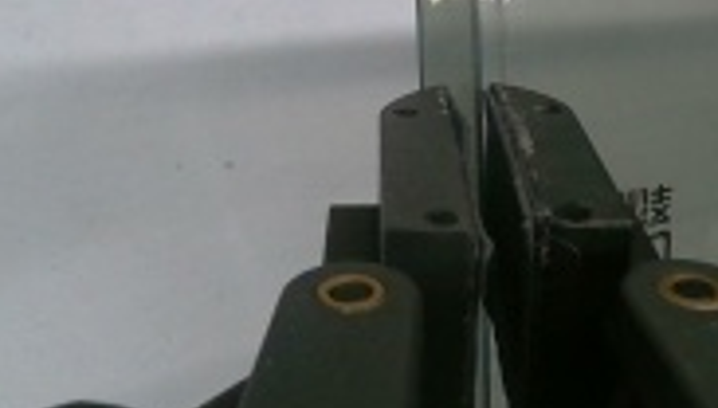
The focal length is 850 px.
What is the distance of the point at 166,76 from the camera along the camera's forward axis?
0.539 ft

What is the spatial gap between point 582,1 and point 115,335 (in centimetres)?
9.4

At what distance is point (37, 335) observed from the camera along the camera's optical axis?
0.444ft

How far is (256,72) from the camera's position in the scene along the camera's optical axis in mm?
174

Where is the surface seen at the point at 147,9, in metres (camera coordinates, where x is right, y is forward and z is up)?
(-0.042, 0.168, 0.039)

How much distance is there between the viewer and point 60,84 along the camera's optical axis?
0.505ft

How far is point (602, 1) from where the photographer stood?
0.140 meters

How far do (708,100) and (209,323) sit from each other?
0.103 metres

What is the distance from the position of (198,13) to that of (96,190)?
4.6 cm

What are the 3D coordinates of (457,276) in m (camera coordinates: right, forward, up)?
(0.009, 0.075, -0.006)

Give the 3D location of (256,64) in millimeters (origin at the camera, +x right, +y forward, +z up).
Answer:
(-21, 175, 29)

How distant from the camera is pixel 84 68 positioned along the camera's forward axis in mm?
157

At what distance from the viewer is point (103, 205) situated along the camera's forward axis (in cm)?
14.9

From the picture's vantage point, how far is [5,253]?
0.454 feet

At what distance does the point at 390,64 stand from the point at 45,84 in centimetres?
7.4

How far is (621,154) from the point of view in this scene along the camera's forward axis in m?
0.151
